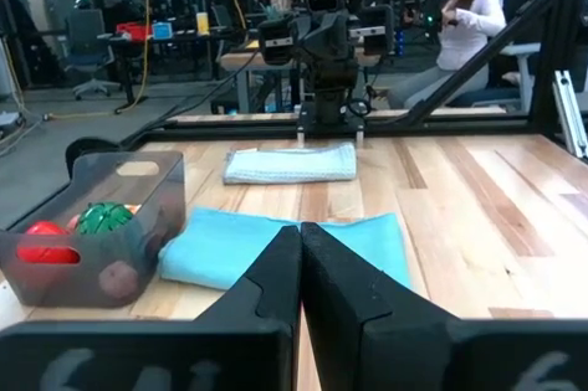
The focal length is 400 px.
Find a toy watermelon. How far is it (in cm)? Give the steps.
Location: (105, 216)
Edge pixels: (80, 218), (132, 218)
Span in pixels = 132 − 80 = 52 px
True span ≈ 5.2 cm
Distance from the camera = focal length × true span / span in pixels = 400 × 5.2 / 52 = 40.0 cm
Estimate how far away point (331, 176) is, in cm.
57.7
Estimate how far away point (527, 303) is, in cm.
33.2
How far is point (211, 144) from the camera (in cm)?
77.2
